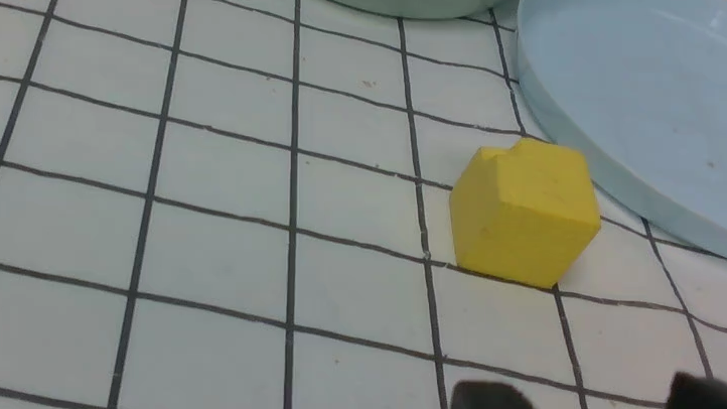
Can I get the width of the yellow cube @ (524,206)?
Something like 2.0 inches.
